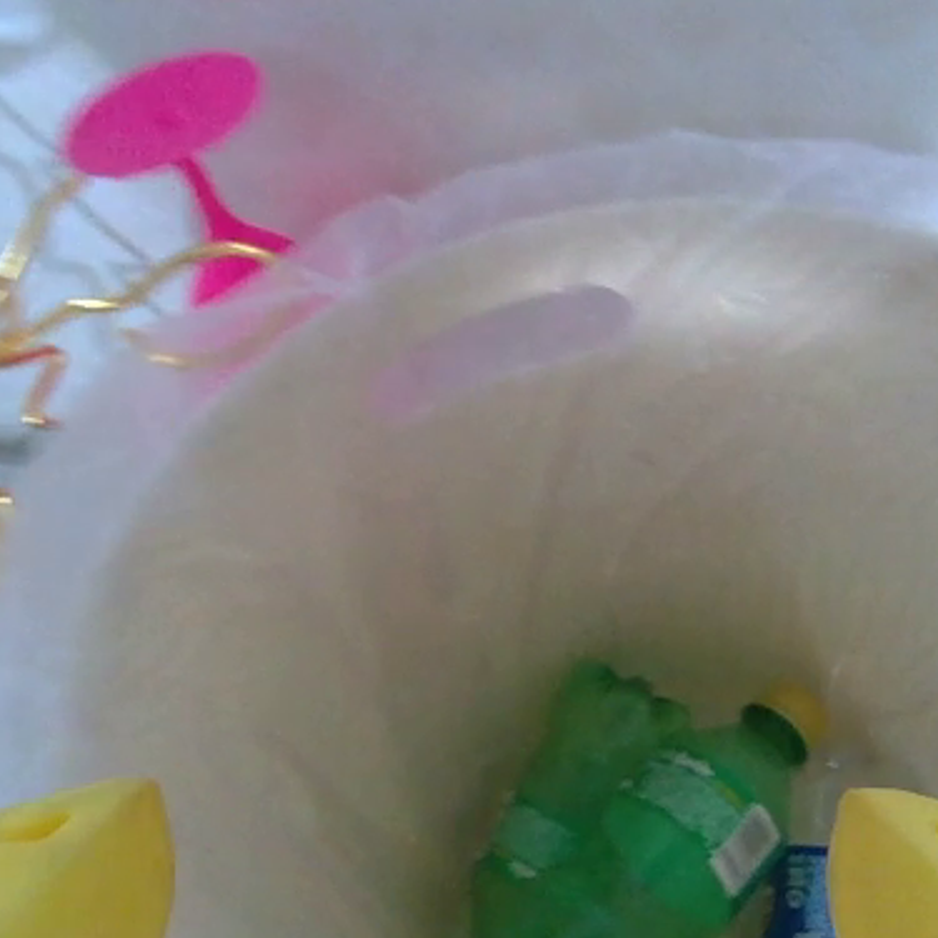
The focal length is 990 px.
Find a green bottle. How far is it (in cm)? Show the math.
Position in the image: (691, 834)
Edges: (608, 803), (739, 907)
Size in the image = √((739 - 608)² + (907 - 803)²) = 167 px
True size ≈ 6.1 cm
Depth = focal length · true size / size in the image = 990 · 6.1 / 167 = 36.2 cm
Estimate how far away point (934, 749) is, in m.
0.349
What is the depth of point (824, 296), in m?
0.280
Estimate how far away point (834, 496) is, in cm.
33.4
